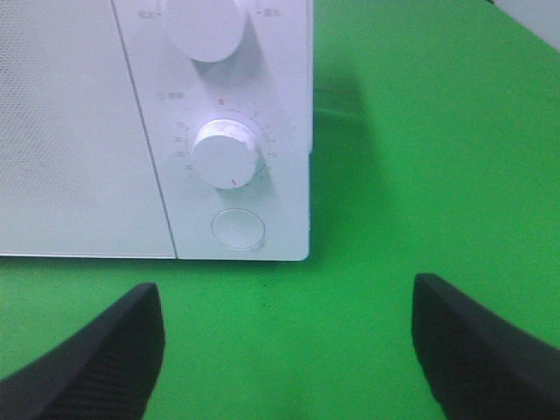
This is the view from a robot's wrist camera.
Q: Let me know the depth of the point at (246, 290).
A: ~30.3 centimeters
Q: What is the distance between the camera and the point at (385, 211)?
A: ~38.4 centimeters
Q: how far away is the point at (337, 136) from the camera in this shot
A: ~49.0 centimeters
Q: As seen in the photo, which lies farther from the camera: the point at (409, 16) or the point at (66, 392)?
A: the point at (409, 16)
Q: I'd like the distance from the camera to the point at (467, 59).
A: ~72.7 centimeters
